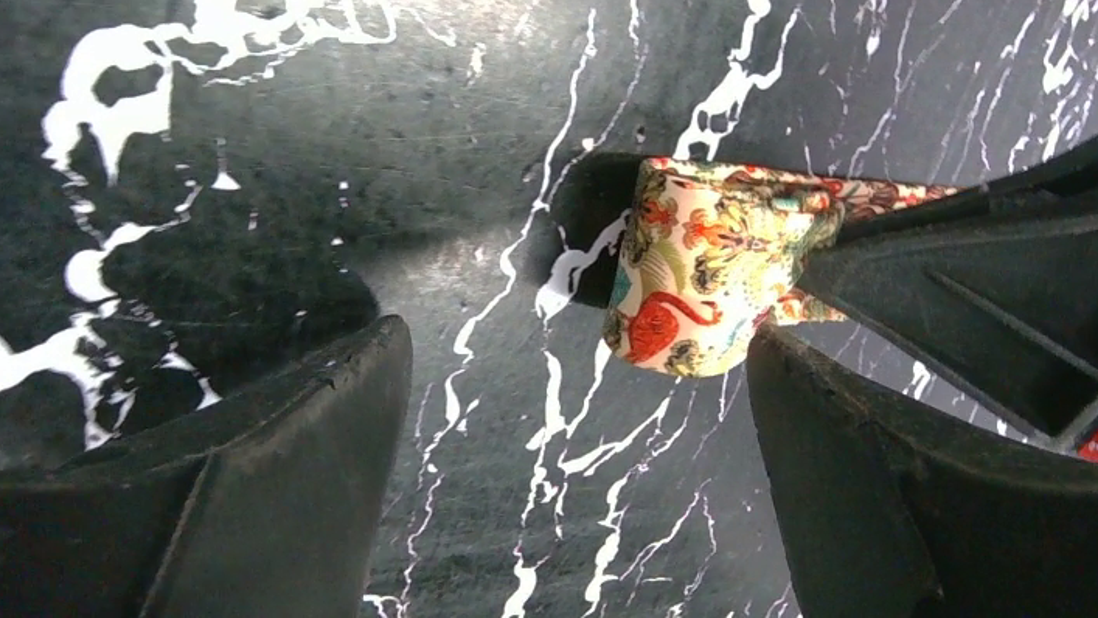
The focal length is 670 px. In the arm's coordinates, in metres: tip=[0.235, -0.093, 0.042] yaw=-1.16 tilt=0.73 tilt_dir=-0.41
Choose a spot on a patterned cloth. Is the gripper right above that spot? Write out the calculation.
Patterned cloth: at (729, 222)
Going straight down, the gripper lands at: (513, 282)
Gap right in the picture ≈ 0.043 m
Gap up in the picture ≈ 0.017 m
Picture right, in the arm's axes = (cos(yaw), sin(yaw)) = (cos(-1.16), sin(-1.16)) = (0.399, -0.917)
Picture up, in the arm's axes = (-sin(yaw), cos(yaw)) = (0.917, 0.399)
Move = gap right × picture right + gap up × picture up = 0.043 × (0.399, -0.917) + 0.017 × (0.917, 0.399) = (0.033, -0.033) m
Target = tip + move = (0.235, -0.093) + (0.033, -0.033) = (0.268, -0.126) m
Length of the move = √(0.033² + (-0.033)²) = 0.047 m
Lined up (within 0.02 m)? 0.047 ≥ 0.02, so no
